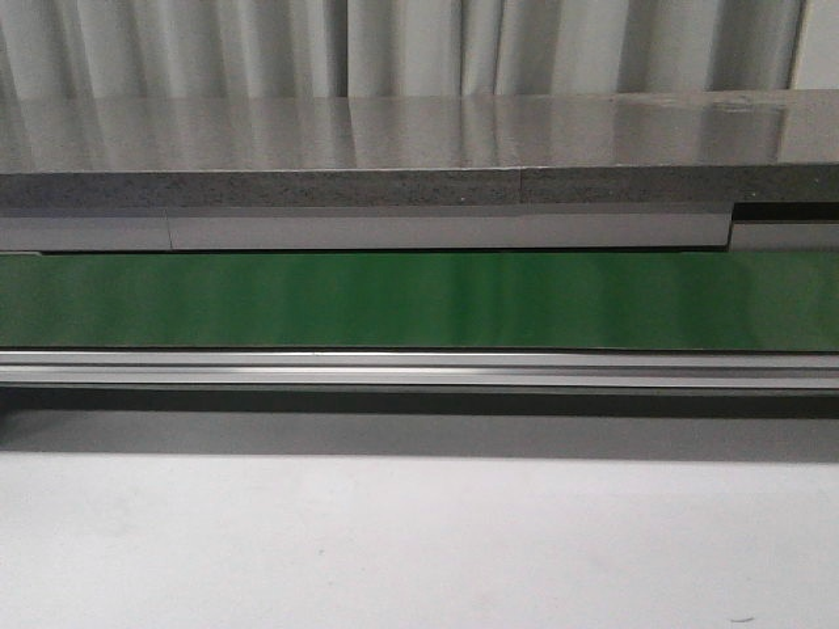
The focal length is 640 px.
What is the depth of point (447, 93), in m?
1.211
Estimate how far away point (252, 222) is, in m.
0.691
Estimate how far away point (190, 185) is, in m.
0.661
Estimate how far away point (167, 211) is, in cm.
69.2
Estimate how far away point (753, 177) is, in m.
0.632
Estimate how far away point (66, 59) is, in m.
1.313
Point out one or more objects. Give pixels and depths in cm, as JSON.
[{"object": "aluminium conveyor frame rail", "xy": [17, 367], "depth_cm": 37.4}, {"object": "grey cabinet front panel", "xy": [788, 227], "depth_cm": 67.1}, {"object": "green conveyor belt", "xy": [759, 302], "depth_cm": 39.8}, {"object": "grey stone countertop slab", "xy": [780, 146], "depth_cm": 120.7}, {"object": "white pleated curtain", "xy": [50, 49], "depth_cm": 126.8}]
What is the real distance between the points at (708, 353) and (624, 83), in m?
1.028
